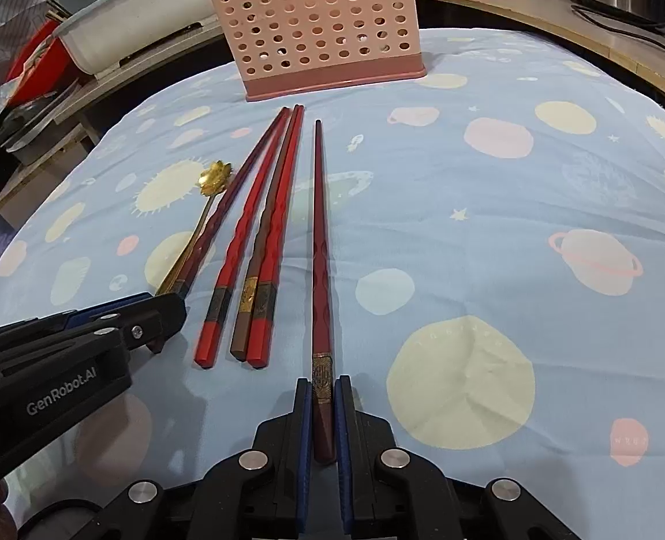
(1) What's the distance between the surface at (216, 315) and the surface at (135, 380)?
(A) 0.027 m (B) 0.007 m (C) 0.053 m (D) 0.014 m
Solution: (C) 0.053 m
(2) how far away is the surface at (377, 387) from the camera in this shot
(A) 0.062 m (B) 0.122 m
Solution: (B) 0.122 m
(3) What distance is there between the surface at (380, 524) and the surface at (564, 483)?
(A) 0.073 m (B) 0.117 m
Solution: (A) 0.073 m
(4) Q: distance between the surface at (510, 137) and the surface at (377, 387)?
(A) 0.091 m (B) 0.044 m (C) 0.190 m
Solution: (C) 0.190 m
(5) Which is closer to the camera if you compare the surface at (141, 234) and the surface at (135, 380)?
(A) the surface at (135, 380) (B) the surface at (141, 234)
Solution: (A) the surface at (135, 380)
